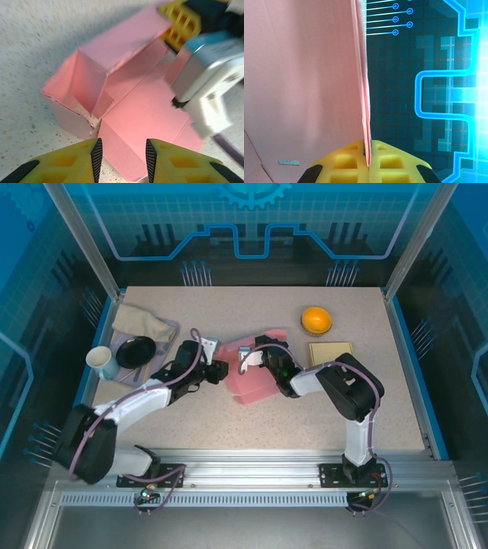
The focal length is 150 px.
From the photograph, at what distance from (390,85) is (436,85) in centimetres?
12.5

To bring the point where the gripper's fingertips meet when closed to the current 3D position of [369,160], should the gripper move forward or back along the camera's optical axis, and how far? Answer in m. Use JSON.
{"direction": "back", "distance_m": 0.026}

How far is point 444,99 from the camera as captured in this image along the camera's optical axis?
0.400 m

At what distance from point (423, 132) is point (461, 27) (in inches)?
11.62

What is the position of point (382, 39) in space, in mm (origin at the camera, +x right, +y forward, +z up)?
(48, 433, 157)

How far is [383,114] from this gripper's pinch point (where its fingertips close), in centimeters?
35.5

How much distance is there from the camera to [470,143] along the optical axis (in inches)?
15.33

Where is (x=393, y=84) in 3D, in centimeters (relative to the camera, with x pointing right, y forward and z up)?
(7.7, 43.2, 2.5)

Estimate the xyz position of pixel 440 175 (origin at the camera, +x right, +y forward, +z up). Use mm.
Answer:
(205, 412, -231)

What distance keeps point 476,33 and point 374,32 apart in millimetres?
265

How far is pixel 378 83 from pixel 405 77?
0.265ft

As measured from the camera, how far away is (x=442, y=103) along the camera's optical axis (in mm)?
402

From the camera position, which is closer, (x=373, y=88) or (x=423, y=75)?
(x=423, y=75)

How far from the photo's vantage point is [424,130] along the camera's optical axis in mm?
417

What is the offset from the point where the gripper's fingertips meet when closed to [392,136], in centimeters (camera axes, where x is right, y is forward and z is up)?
(7.5, 34.7, -9.4)

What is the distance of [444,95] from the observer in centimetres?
40.0

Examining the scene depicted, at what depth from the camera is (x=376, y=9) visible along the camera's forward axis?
17.07 inches

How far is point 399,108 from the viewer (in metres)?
0.431

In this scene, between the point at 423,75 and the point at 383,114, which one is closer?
the point at 423,75

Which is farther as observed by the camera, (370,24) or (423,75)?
(370,24)

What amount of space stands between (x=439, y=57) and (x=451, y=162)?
0.288 meters

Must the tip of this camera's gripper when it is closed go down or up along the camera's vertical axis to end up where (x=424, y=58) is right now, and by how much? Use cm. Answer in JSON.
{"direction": "up", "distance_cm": 12.9}

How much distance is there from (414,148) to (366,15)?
1.359 feet

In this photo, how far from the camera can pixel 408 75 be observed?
421mm

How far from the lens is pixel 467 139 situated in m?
0.391
